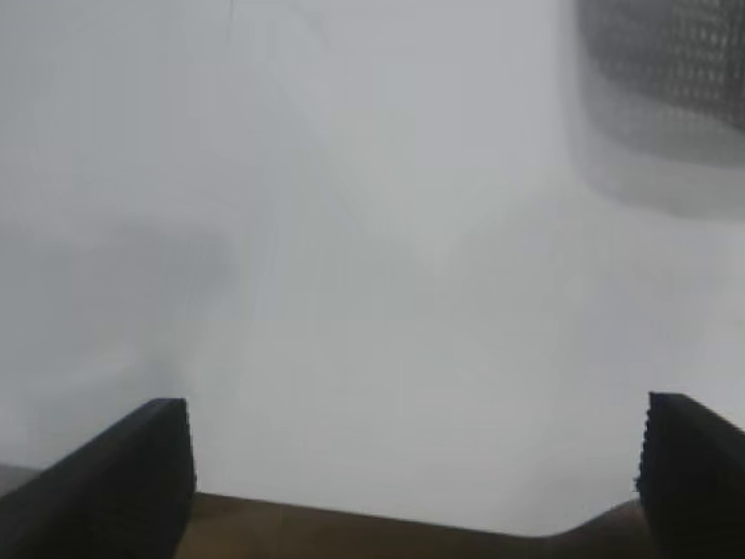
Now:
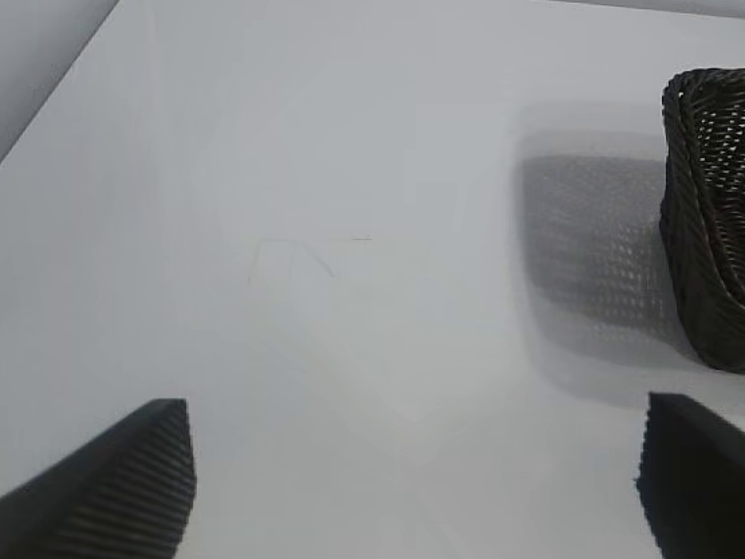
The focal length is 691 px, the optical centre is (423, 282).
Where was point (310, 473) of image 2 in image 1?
[313, 296]
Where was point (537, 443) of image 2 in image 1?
[575, 260]
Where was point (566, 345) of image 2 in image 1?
[620, 136]
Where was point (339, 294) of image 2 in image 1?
[340, 67]
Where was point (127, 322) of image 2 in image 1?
[83, 106]
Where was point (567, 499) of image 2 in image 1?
[603, 326]
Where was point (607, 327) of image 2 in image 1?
[674, 112]
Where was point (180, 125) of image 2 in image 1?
out of view
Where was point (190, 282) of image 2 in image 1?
[154, 50]
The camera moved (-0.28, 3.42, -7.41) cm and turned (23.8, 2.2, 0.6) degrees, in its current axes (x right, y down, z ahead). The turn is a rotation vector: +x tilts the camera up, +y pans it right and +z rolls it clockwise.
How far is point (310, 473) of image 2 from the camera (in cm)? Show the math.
Match in image 1: (313, 296)
Lens distortion: small
Without the rotation = (313, 296) rotated by (-23.8, -2.2, -0.6) degrees = (274, 606)
Parallax in y = 606 - 473 = 133 px
Pixels from centre = 606 - 282 = 324 px
Depth = (focal length × move down - pixels from centre × move ahead) / parallax = (691 × 3.42 - 324 × (-7.41)) / 133 = (2363.22 - (-2400.84)) / 133 = 4764.06 / 133 = 35.8 cm
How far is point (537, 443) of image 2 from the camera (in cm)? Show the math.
Match in image 1: (575, 260)
Lens distortion: small
Without the rotation = (575, 260) rotated by (-23.8, -2.2, -0.6) degrees = (559, 558)
Parallax in y = 558 - 443 = 115 px
Pixels from centre = 558 - 282 = 276 px
Depth = (focal length × move down - pixels from centre × move ahead) / parallax = (691 × 3.42 - 276 × (-7.41)) / 115 = (2363.22 - (-2045.16)) / 115 = 4408.38 / 115 = 38.3 cm
